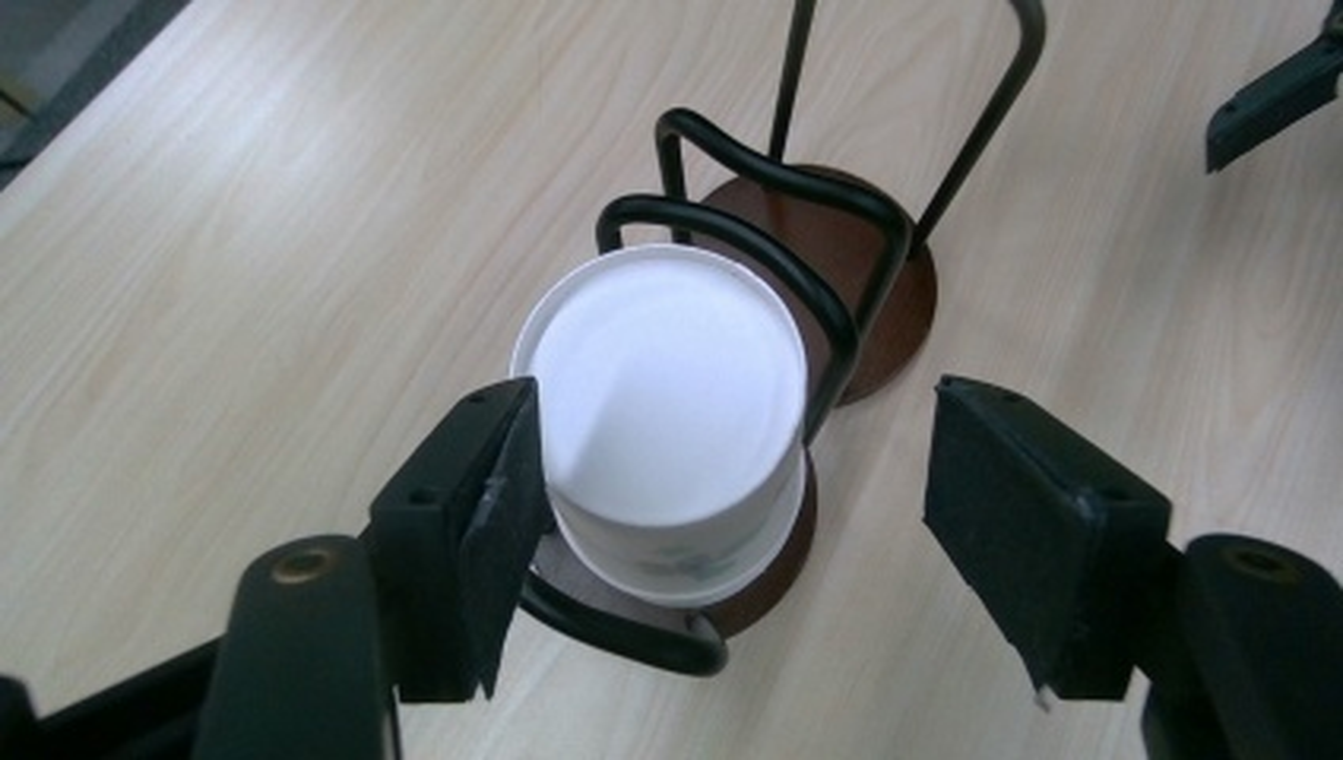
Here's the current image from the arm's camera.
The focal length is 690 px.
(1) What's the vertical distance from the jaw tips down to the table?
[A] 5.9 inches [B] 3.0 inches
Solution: [A] 5.9 inches
